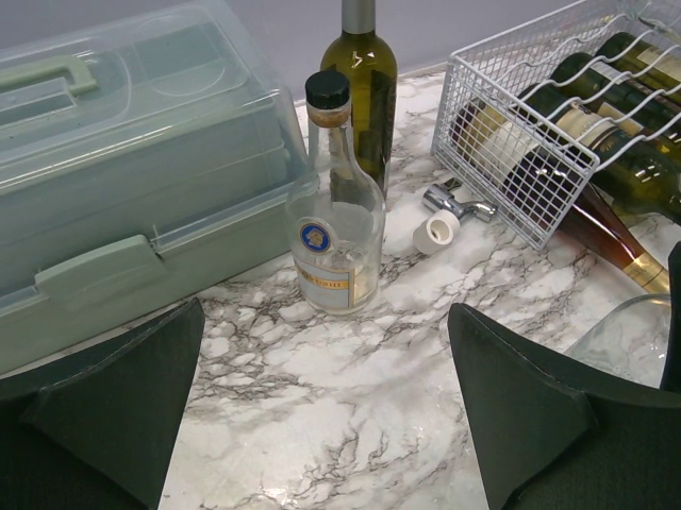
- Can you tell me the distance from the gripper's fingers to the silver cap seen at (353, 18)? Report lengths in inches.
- 11.4 inches
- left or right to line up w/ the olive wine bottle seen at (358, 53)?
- right
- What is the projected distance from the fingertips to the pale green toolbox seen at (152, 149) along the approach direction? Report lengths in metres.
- 0.187 metres
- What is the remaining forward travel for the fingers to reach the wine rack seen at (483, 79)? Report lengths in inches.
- 13.5 inches
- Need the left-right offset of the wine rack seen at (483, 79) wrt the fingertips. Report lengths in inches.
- 6.0 inches right
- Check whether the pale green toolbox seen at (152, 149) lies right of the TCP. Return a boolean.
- false
